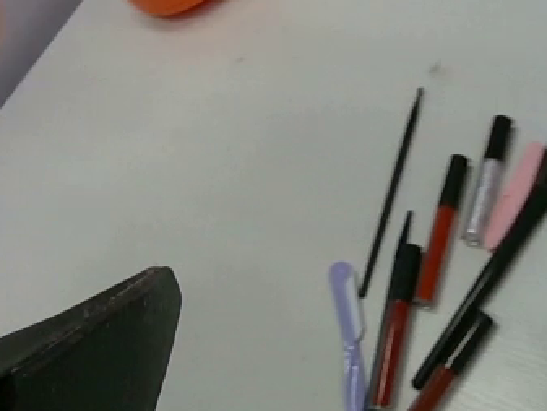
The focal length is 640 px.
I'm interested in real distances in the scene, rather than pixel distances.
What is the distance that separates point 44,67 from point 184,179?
11.45 inches

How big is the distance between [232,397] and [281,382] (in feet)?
0.117

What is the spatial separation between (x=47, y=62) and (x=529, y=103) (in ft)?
1.760

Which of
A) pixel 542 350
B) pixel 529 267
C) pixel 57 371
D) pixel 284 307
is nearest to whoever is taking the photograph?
pixel 57 371

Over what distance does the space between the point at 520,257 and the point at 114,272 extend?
0.316 metres

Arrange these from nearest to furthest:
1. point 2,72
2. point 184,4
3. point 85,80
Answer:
1. point 184,4
2. point 85,80
3. point 2,72

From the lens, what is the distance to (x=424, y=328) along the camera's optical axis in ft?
1.228

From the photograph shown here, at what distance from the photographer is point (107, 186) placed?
581 mm

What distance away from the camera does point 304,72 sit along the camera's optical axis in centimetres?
52.8

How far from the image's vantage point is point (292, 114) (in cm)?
51.2

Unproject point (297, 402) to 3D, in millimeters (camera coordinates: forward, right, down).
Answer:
(394, 15, 120)

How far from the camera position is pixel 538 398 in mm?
323

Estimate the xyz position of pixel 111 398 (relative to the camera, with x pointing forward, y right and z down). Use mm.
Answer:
(118, -28, 34)

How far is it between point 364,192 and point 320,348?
0.111 metres

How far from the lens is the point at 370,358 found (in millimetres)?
383

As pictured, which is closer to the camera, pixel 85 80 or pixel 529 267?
pixel 529 267

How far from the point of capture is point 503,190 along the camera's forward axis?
0.387 m

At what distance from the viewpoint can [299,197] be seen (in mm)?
469

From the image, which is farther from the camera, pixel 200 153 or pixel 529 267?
pixel 200 153

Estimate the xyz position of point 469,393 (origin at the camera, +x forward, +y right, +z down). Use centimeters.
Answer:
(34.3, 10.8, 10.4)

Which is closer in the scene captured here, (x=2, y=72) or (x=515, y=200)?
(x=515, y=200)

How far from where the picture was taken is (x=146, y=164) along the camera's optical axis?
569mm

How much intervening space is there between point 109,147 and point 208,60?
0.392 ft
